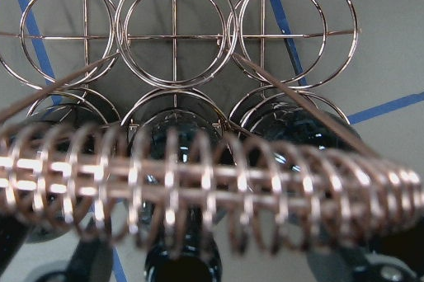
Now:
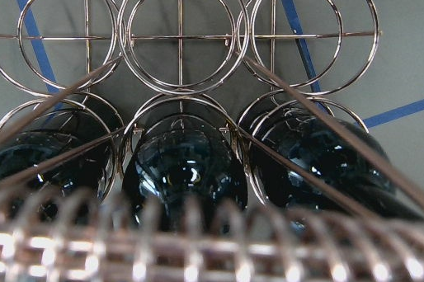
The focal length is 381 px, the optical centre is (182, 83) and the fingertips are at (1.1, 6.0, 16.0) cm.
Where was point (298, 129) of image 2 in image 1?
[282, 118]
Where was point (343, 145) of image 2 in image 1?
[323, 133]
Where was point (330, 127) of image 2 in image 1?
[311, 113]
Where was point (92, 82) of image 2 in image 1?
[91, 78]
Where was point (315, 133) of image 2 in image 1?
[298, 122]
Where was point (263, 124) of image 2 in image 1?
[251, 116]
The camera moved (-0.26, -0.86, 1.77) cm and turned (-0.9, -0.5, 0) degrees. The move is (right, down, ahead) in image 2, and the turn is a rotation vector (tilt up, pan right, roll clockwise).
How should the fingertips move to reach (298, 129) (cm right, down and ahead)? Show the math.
In image 1: (282, 118)
Lens distortion: small
Corrected for the turn = (282, 118) rotated by (0.9, 0.5, 0) degrees = (285, 112)
Disparity in y = 112 − 129 = -17 px
Pixels from centre = 112 − 83 = 29 px
Depth = (focal length × move down − pixels from centre × move ahead) / disparity = (381 × (-0.86) − 29 × 1.77) / (-17) = (-327.66 − 51.33) / (-17) = -378.99 / (-17) = 22.3 cm
Right of the camera = (x − centre x) × depth / focal length = (298 − 182) × 22.3 / 381 = 6.8 cm
Down from the camera = (y − centre y) × depth / focal length = (129 − 83) × 22.3 / 381 = 2.7 cm
Offset = (right, down, depth) − fingertips = (6.8, 2.7, 22.3) − (1.1, 6.0, 16.0) = (5.7, -3.3, 6.3) cm
Would the fingertips close on that exact spot? no
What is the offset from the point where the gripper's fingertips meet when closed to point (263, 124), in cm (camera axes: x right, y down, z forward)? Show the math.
In image 1: (251, 116)
Lens distortion: small
Corrected for the turn = (251, 116) rotated by (0.9, 0.5, 0) degrees = (254, 110)
Disparity in y = 110 − 124 = -14 px
Pixels from centre = 110 − 83 = 27 px
Depth = (focal length × move down − pixels from centre × move ahead) / disparity = (381 × (-0.86) − 27 × 1.77) / (-14) = (-327.66 − 47.79) / (-14) = -375.45 / (-14) = 26.8 cm
Right of the camera = (x − centre x) × depth / focal length = (263 − 182) × 26.8 / 381 = 5.7 cm
Down from the camera = (y − centre y) × depth / focal length = (124 − 83) × 26.8 / 381 = 2.9 cm
Offset = (right, down, depth) − fingertips = (5.7, 2.9, 26.8) − (1.1, 6.0, 16.0) = (4.6, -3.1, 10.8) cm
Would the fingertips close on that exact spot? no
